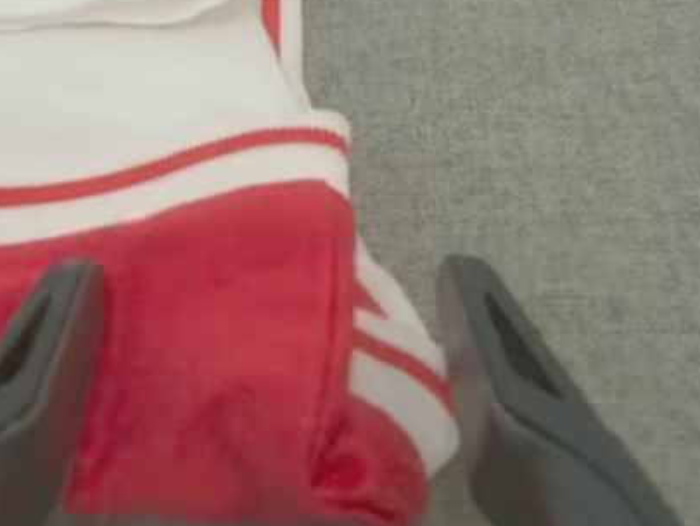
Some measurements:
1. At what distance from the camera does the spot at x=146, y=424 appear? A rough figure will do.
10cm
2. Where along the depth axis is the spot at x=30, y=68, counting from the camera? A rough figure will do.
13cm
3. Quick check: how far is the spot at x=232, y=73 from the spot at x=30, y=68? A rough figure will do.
3cm
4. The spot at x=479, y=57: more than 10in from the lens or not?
no
